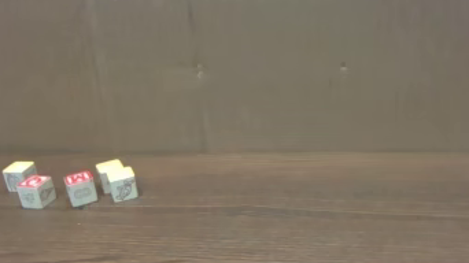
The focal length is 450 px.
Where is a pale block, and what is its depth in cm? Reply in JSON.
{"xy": [36, 189], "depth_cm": 52.7}
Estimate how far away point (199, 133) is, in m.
0.644
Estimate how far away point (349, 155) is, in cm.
60.2
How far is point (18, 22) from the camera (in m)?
0.624
